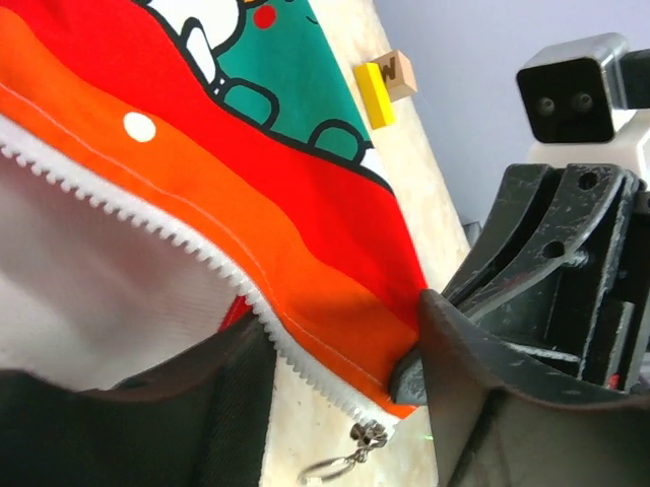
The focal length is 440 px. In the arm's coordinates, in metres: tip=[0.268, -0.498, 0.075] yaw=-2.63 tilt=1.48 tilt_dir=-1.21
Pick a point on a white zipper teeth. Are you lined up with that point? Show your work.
White zipper teeth: at (117, 193)
Where the gripper would land if it went straight down: (351, 300)
Gap right in the image ≈ -0.075 m
Gap up in the image ≈ 0.005 m
Image right, in the arm's axes = (cos(yaw), sin(yaw)) = (cos(-2.63), sin(-2.63)) = (-0.872, -0.490)
Image up, in the arm's axes = (-sin(yaw), cos(yaw)) = (0.490, -0.872)
Move = gap right × image right + gap up × image up = -0.075 × (-0.872, -0.490) + 0.005 × (0.490, -0.872) = (0.068, 0.032) m
Target = tip + move = (0.268, -0.498) + (0.068, 0.032) = (0.336, -0.466) m
Length of the move = √(0.068² + 0.032²) = 0.075 m
Lined up (within 0.02 m)? 0.075 ≥ 0.02, so no
